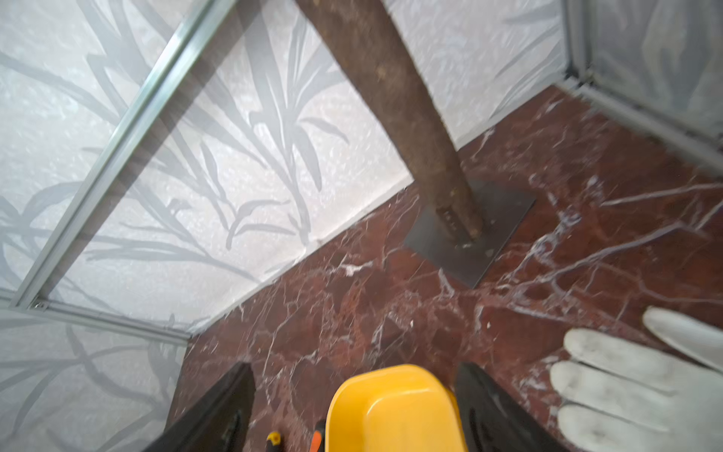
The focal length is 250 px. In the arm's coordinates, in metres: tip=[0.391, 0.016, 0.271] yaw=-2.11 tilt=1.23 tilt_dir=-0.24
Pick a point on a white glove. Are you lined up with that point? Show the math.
White glove: pixel (649, 399)
Going straight down, the gripper lands at: (521, 416)
Error right in the image ≈ 0.098 m
Error up in the image ≈ 0.007 m
Image right, in the arm's axes = (cos(yaw), sin(yaw)) = (cos(-2.11), sin(-2.11)) = (-0.513, -0.858)
Image up, in the arm's axes = (-sin(yaw), cos(yaw)) = (0.858, -0.513)
Move = error right × image right + error up × image up = 0.098 × (-0.513, -0.858) + 0.007 × (0.858, -0.513) = (-0.044, -0.088) m
New position = tip + move = (0.391, 0.016) + (-0.044, -0.088) = (0.347, -0.072) m
Length of the move = √((-0.044)² + (-0.088)²) = 0.098 m
Lined up (within 0.02 m)? 0.098 ≥ 0.02, so no
